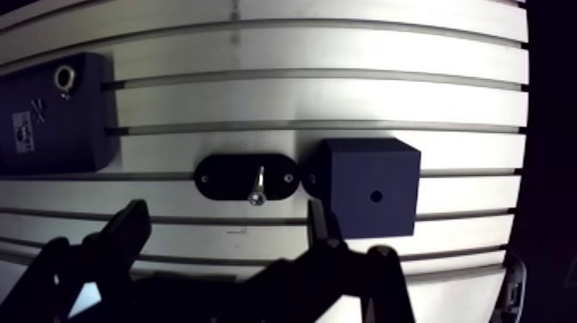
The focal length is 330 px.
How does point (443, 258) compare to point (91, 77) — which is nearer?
point (91, 77)

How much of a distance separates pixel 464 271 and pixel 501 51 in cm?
26.6

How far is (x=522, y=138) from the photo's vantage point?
1.023 ft

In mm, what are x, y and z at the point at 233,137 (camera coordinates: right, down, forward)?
(-51, -32, 320)

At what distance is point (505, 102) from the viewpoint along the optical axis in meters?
0.304

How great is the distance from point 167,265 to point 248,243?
0.105 metres

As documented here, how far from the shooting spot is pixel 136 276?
0.362 metres

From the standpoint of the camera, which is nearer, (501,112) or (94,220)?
(501,112)

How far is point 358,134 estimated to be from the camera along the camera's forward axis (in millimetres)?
317

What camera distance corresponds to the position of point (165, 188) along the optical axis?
1.097ft

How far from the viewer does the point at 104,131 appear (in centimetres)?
31.2

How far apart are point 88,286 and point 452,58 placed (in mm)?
511

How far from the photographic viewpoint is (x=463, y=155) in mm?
320

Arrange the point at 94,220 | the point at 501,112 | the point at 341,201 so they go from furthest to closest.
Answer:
the point at 94,220 → the point at 501,112 → the point at 341,201

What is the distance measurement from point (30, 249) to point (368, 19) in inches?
20.76

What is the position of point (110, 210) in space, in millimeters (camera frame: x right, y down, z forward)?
(-203, 46, 342)

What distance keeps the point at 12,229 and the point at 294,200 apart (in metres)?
0.416

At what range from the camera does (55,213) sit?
35.2 cm

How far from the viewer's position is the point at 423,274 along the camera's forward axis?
1.169ft

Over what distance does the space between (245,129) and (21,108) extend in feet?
0.956

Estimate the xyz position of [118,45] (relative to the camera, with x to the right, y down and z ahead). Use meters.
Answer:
(-0.175, -0.131, 0.297)

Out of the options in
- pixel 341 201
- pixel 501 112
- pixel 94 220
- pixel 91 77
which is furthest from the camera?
pixel 94 220
